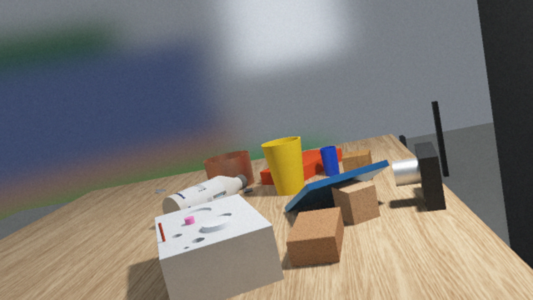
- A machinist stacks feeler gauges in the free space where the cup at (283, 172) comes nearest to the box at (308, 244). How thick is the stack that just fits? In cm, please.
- Approx. 20.9 cm.
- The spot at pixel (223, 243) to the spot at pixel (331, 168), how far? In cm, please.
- Approx. 46.8 cm.
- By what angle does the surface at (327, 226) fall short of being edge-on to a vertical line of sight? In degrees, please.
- Approx. 90 deg.
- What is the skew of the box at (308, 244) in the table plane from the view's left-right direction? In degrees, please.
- Approx. 77 deg.
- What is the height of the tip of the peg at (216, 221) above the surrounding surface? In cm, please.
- Approx. 0.7 cm.
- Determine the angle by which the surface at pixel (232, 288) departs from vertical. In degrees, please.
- Approx. 0 deg.
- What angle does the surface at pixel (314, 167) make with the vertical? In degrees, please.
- Approx. 1 deg.
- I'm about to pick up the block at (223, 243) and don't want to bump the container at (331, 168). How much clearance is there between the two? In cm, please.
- Approx. 29.4 cm.
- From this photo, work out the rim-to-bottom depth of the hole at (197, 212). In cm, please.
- Approx. 0.4 cm.
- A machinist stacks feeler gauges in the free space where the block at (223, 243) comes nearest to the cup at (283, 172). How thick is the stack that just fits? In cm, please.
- Approx. 17.5 cm.
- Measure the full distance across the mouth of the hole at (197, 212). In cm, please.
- Approx. 4.0 cm.
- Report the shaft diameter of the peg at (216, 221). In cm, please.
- Approx. 3.6 cm.
